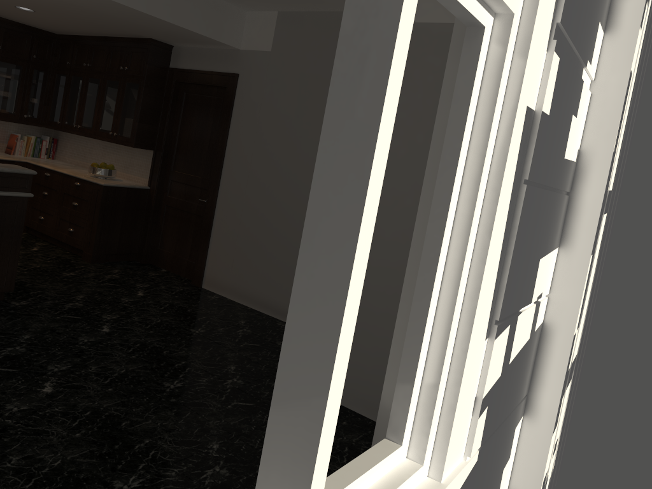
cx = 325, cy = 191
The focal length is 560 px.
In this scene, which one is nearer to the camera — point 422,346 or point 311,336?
point 311,336

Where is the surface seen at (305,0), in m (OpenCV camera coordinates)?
(-0.19, -1.74, 5.12)

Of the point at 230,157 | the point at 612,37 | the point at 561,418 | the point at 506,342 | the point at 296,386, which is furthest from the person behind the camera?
the point at 230,157

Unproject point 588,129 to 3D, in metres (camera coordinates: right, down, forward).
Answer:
(1.33, -0.31, 2.86)

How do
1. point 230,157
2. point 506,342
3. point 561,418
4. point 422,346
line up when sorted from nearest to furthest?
1. point 422,346
2. point 506,342
3. point 561,418
4. point 230,157

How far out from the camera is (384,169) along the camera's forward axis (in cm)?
129

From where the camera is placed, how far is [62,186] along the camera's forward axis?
6.68 metres

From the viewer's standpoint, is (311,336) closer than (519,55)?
Yes

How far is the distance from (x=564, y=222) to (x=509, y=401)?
95 centimetres

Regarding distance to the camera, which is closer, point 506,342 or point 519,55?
point 519,55

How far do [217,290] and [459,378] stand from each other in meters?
4.36

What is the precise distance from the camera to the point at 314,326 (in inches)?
51.3

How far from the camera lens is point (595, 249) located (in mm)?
2930

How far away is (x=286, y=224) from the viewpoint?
216 inches

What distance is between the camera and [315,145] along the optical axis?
17.5ft

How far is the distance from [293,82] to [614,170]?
328 centimetres

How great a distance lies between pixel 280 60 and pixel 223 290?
96.6 inches

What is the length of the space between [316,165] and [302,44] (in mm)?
4401

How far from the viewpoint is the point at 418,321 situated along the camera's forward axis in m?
1.88

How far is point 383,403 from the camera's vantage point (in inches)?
81.7

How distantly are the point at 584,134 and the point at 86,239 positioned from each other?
5368 millimetres

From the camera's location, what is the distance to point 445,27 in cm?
353

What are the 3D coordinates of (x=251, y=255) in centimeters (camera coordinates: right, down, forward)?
(-76, 65, 572)
